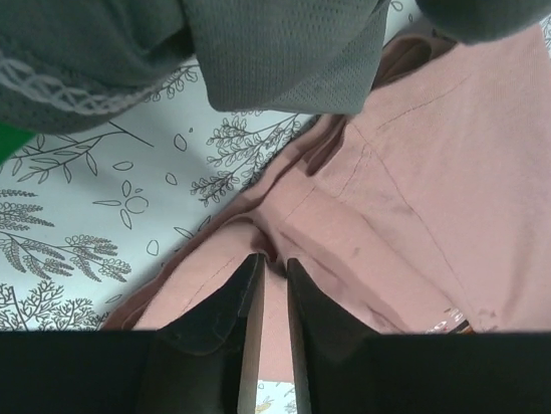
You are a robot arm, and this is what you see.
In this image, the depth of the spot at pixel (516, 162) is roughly 24 centimeters.
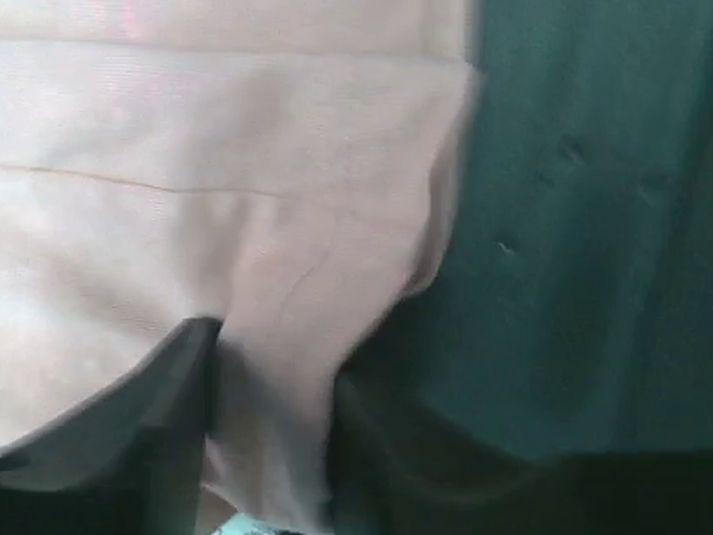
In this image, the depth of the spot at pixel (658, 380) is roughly 15 centimeters.
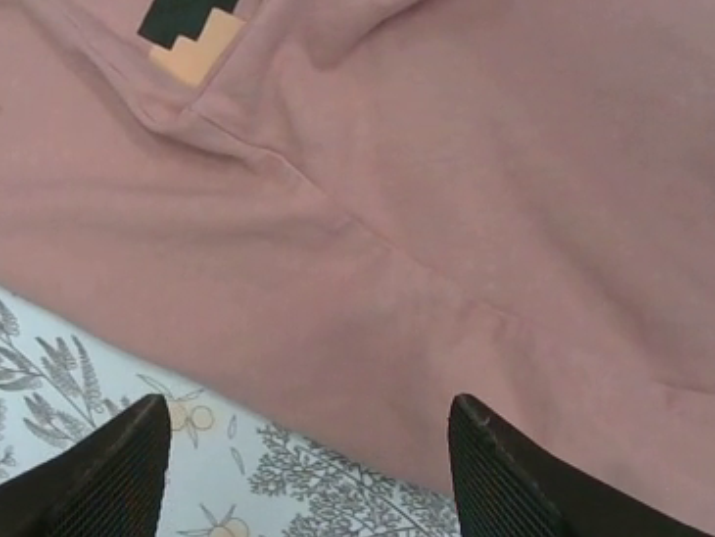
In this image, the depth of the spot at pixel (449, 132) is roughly 27 centimeters.
